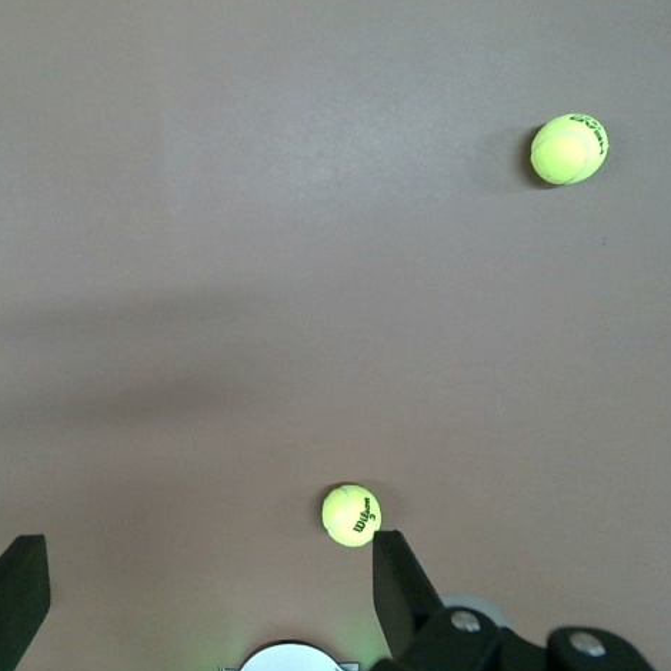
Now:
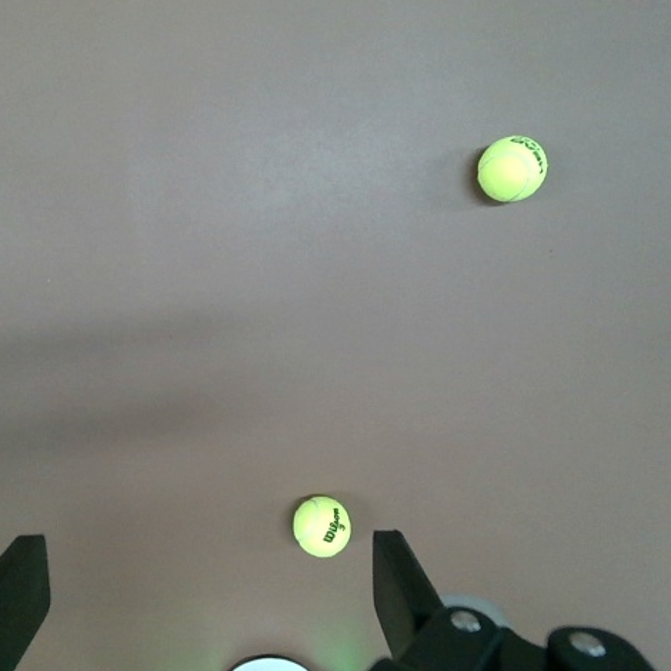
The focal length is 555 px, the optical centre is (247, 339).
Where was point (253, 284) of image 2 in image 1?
[289, 266]
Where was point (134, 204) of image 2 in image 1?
[169, 180]
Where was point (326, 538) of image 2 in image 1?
[356, 528]
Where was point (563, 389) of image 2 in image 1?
[609, 383]
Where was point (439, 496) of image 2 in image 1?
[472, 489]
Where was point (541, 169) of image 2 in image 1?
[602, 149]
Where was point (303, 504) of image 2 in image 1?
[332, 492]
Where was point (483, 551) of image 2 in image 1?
[516, 547]
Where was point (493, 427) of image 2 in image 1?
[533, 420]
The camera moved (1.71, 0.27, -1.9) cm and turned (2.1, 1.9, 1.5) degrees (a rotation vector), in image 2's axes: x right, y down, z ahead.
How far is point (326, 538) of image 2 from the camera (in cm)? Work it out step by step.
Match in image 1: (356, 528)
Lens distortion: small
Without the rotation = (356, 528) rotated by (-2.1, -1.9, -1.5) degrees = (344, 547)
Parallax in x = 344 - 326 = 18 px
Pixels from centre = 344 - 247 = 97 px
Depth = (focal length * move right - pixels from centre * move ahead) / parallax = (555 * 1.71 - 97 * (-1.9)) / 18 = (949.05 - (-184.3)) / 18 = 1133.35 / 18 = 63.0 cm
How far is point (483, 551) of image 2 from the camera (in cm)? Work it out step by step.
Match in image 1: (516, 547)
Lens distortion: small
Without the rotation = (516, 547) rotated by (-2.1, -1.9, -1.5) degrees = (503, 560)
Parallax in x = 503 - 483 = 20 px
Pixels from centre = 503 - 247 = 256 px
Depth = (focal length * move right - pixels from centre * move ahead) / parallax = (555 * 1.71 - 256 * (-1.9)) / 20 = (949.05 - (-486.4)) / 20 = 1435.45 / 20 = 71.8 cm
